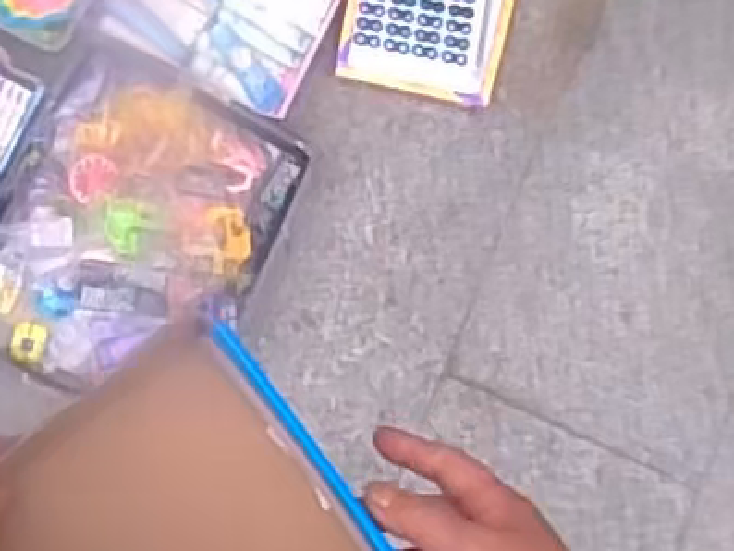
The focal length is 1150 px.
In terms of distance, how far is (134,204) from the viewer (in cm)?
109.7

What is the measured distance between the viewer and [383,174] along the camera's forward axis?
1.23m

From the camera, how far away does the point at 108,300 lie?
1.12 meters

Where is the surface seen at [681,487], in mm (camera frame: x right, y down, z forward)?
(320, 215, 1281)

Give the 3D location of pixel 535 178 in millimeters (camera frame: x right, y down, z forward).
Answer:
(178, -106, 1266)

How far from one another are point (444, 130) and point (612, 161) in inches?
7.43

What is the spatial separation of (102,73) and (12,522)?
0.66 meters

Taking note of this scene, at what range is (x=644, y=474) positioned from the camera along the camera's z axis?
4.171 ft

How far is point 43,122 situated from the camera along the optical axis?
1.10m

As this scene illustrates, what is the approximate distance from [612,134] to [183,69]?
18.59 inches

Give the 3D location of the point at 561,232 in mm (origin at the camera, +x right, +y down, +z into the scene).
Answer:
(204, -49, 1269)

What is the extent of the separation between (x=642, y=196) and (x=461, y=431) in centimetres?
32.1

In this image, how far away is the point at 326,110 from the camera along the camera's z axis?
3.964 feet

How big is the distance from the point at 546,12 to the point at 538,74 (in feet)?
0.23

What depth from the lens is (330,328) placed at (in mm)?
1205

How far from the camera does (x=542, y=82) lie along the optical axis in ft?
4.16

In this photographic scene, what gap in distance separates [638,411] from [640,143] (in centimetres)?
28.5

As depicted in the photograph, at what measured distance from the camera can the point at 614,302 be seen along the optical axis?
4.192 feet
